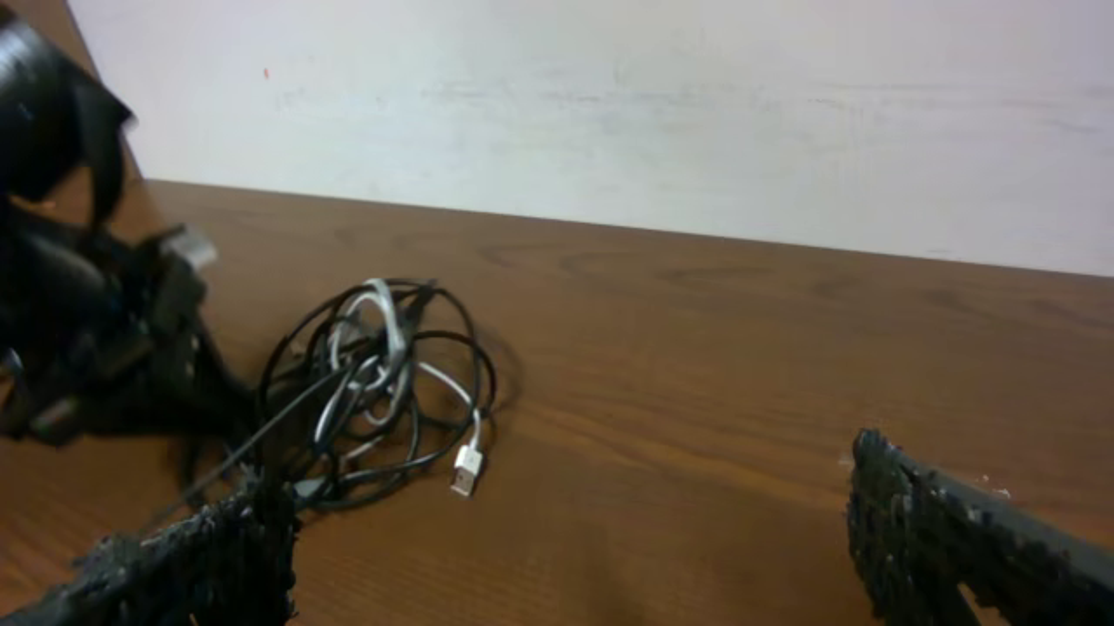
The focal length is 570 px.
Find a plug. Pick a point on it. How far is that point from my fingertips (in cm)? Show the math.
Where the fingertips would meet: at (550, 518), depth ≈ 9.5 cm
Plug: at (470, 458), depth ≈ 33.4 cm
Forward = object depth - fingertip depth = 33.4 - 9.5 = 23.9 cm
Right of the fingertips ≈ -4.8 cm
Down from the fingertips ≈ 5.2 cm
Total distance = sqrt(forward^2 + right^2 + down^2) = sqrt(23.9^2 + (-4.8)^2 + 5.2^2) = 24.9 cm
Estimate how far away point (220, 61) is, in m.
0.758
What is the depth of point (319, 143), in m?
0.754
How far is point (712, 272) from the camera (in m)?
0.532
